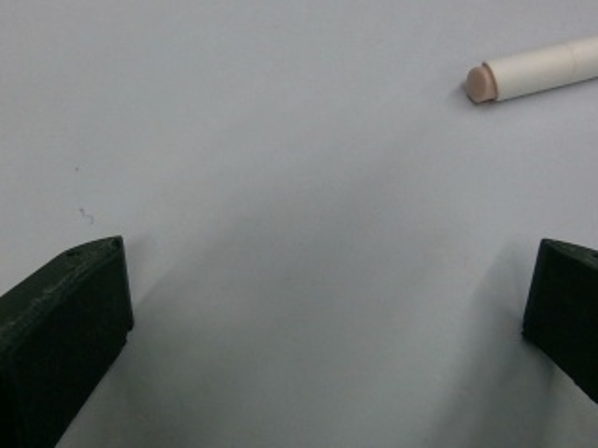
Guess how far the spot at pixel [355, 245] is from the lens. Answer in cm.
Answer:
Approx. 10.6 cm.
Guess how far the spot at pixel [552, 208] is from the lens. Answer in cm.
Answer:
Approx. 11.2 cm.
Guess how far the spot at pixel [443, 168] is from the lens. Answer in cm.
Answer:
Approx. 11.7 cm.
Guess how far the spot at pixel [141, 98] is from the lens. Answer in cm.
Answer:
Approx. 12.8 cm.
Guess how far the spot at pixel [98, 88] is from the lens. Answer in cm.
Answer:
Approx. 13.0 cm.
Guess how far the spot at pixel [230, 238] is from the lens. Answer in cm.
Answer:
Approx. 10.7 cm.
